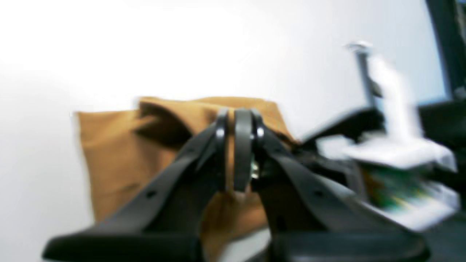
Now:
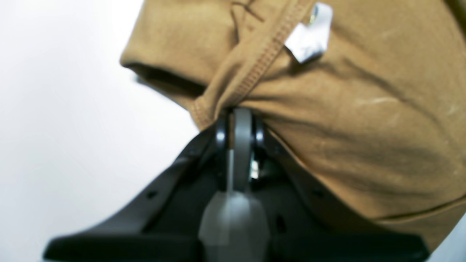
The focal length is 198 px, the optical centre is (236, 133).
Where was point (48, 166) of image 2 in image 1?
out of view
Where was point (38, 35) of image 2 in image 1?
out of view
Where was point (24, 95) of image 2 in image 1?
out of view
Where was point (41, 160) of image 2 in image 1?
out of view
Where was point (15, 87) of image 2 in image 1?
out of view
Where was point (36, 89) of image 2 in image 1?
out of view
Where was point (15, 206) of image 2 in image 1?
out of view
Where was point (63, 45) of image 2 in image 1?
out of view
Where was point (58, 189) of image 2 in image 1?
out of view
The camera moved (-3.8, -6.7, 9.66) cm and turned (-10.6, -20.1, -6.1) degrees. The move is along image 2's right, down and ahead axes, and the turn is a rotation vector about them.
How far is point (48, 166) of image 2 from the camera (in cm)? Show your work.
Match in image 1: out of view, so can't triangulate
Estimated depth: about 10.8 cm
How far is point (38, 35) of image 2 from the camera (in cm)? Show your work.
Match in image 1: out of view, so can't triangulate
Estimated depth: about 9.6 cm
